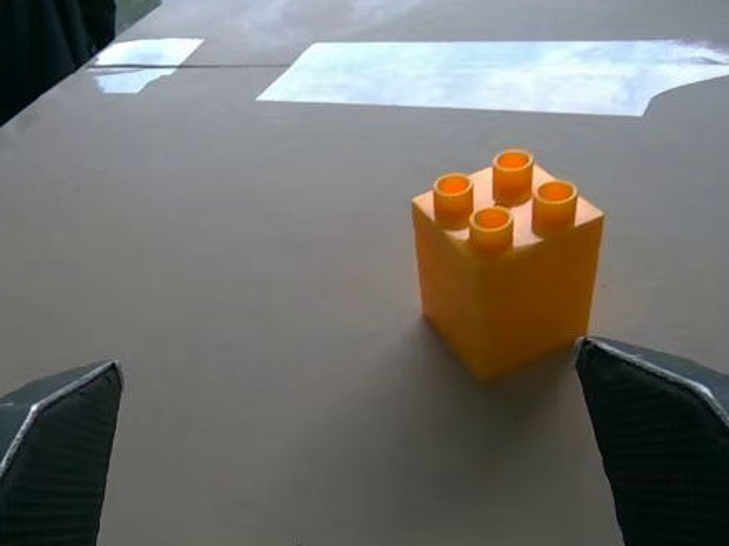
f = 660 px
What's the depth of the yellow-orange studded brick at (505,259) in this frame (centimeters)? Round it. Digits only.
16
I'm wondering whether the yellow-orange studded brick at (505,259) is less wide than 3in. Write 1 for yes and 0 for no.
1
